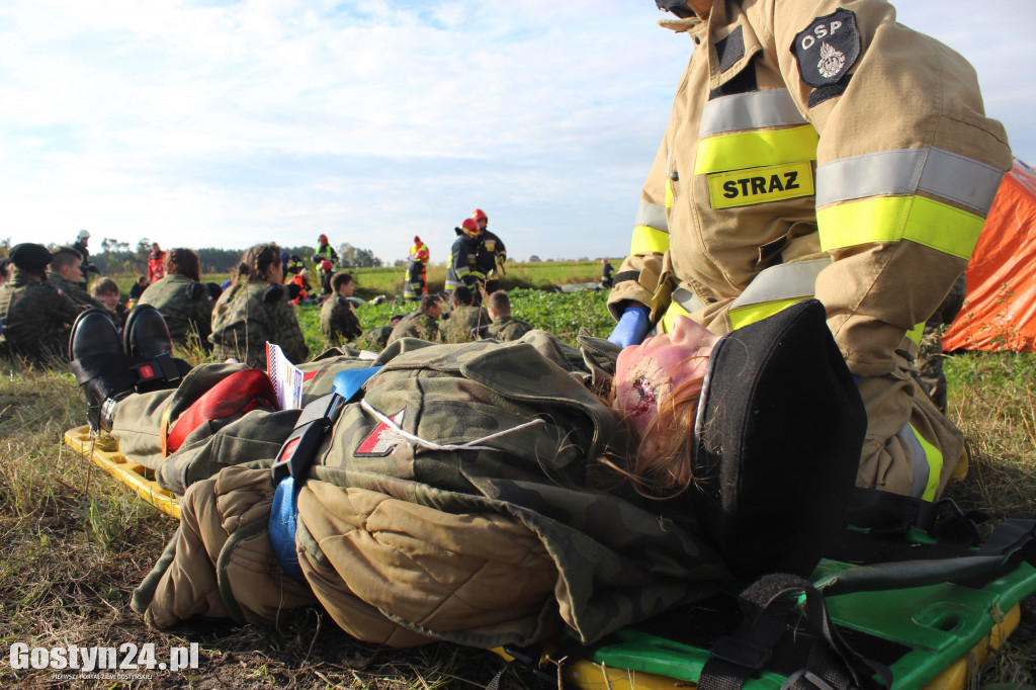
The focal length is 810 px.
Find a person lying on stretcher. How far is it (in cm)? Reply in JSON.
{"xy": [488, 475], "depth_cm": 85.0}
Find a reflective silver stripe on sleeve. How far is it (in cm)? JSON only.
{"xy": [908, 177], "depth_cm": 93.6}
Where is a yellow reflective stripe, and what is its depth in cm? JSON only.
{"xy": [899, 224], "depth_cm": 93.9}
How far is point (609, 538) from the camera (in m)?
0.841
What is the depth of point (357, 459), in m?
0.917
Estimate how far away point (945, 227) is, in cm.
93.5
